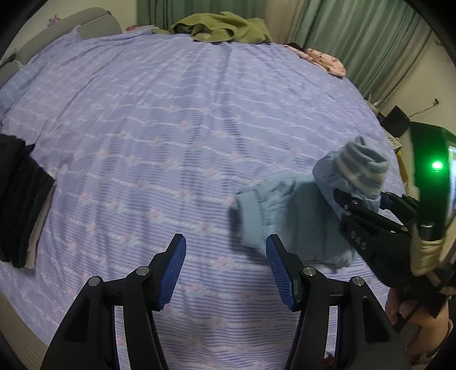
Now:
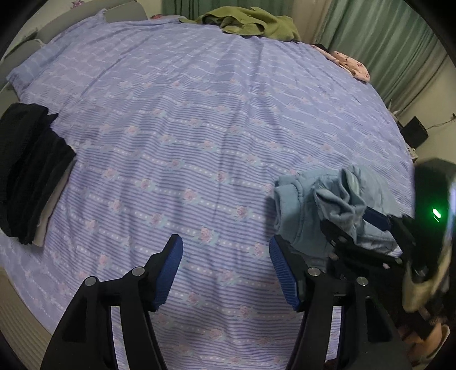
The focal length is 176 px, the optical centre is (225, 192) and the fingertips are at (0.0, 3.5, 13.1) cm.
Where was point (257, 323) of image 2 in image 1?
[230, 331]
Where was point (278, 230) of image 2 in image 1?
[241, 241]
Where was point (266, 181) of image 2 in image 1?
[228, 194]
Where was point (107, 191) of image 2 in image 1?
[84, 214]
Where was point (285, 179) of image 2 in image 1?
[246, 189]
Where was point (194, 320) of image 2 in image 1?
[171, 330]
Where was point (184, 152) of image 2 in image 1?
[149, 173]
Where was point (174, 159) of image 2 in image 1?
[140, 180]
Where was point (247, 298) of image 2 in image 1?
[216, 308]
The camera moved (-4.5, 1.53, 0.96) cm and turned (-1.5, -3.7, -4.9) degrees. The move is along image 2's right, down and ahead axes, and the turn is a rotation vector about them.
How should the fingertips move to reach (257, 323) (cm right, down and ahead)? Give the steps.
Same point in image 1: (230, 331)
Lens distortion: too large to triangulate
Depth ≈ 20.6 cm
Right of the camera ≈ 4.8 cm
Down from the camera ≈ 19.6 cm
Offset = (right, down, depth) − fingertips = (4.8, 19.6, 20.6) − (0.0, 3.5, 13.1) = (4.8, 16.1, 7.5) cm
If I closed now, would that point be between the fingertips? no
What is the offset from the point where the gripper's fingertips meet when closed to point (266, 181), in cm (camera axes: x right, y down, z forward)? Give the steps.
Same point in image 1: (228, 194)
Lens distortion: small
With the camera's turn undone = (228, 194) rotated by (1.5, 3.7, 4.9) degrees = (239, 190)
Shift in x = 239 − 266 = -27 px
Pixels from centre = 239 − 225 = 14 px
Depth = (focal length × move right − pixels from centre × move ahead) ÷ shift = (176 × (-4.5) − 14 × 0.96) ÷ (-27) = (-792 − 13.44) ÷ (-27) = -805.44 ÷ (-27) = 29.8 cm
Right of the camera ≈ 7.1 cm
Down from the camera ≈ -2.0 cm
Offset = (right, down, depth) − fingertips = (7.1, -2.0, 29.8) − (0.0, 3.5, 13.1) = (7.1, -5.5, 16.7) cm
If I closed now, would that point be between the fingertips? no
